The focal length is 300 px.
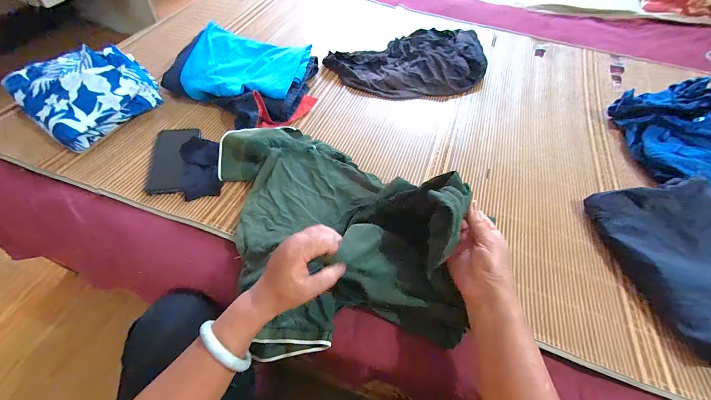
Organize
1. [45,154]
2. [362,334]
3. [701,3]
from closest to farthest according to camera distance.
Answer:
[362,334] → [45,154] → [701,3]

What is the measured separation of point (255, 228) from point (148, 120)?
0.36m

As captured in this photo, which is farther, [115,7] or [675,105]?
[115,7]

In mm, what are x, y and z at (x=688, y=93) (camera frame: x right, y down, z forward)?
(765, -246, 690)

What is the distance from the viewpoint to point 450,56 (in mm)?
796

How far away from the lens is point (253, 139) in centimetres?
54.0

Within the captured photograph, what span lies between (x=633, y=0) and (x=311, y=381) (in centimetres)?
173.3

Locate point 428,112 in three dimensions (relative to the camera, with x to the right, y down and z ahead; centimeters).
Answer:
(17.6, -21.1, 72.3)

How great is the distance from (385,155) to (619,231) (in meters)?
0.44

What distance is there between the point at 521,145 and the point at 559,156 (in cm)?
8.7

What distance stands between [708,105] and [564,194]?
0.41 metres

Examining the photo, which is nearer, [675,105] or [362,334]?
[362,334]

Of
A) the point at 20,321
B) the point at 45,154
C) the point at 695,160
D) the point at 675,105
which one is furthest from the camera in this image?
the point at 20,321

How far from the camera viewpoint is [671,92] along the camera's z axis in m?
0.70

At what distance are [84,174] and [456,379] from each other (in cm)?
68.6

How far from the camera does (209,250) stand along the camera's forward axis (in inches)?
18.70

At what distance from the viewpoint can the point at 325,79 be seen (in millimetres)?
759

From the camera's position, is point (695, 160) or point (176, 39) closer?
point (695, 160)

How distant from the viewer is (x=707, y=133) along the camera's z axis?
0.67m

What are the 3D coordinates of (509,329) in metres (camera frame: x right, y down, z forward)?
(0.168, 0.141, 0.329)

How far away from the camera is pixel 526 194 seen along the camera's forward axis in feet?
1.98

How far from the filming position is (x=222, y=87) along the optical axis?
2.073ft

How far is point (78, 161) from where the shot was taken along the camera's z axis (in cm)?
54.3
